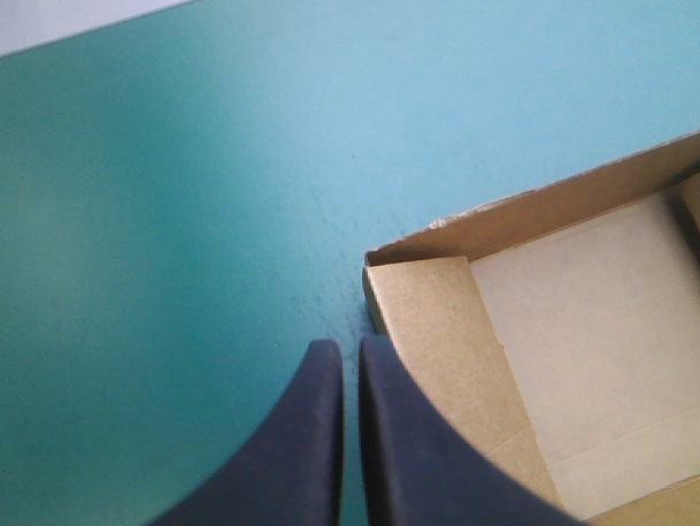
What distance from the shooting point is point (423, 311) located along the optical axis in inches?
12.20

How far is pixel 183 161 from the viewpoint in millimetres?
451

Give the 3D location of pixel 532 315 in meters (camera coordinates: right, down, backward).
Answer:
(0.128, 0.037, -0.404)

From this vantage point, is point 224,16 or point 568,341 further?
point 224,16

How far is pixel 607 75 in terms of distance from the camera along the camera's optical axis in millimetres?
454

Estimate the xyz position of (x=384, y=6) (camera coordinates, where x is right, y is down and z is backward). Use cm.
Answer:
(3.0, -22.1, -47.9)

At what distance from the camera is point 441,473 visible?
7.2cm

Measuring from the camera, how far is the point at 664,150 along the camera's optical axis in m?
0.311

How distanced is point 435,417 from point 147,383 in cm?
36.1

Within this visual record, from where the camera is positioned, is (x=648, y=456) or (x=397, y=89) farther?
(x=397, y=89)

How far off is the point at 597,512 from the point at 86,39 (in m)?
0.531

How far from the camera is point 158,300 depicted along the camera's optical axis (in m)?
0.423

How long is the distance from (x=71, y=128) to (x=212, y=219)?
146mm

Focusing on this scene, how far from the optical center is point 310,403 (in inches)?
3.55

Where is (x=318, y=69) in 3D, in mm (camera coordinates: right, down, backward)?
(-26, -162, -467)

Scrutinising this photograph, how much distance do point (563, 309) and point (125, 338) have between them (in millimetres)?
313

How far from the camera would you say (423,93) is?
457 millimetres

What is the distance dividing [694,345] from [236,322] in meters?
0.317

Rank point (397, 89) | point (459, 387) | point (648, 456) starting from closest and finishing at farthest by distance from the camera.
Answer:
point (459, 387), point (648, 456), point (397, 89)

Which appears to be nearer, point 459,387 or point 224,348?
point 459,387

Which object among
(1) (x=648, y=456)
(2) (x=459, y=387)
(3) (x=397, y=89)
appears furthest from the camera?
(3) (x=397, y=89)

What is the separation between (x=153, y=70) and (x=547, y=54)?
0.328m

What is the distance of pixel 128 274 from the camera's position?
1.407ft
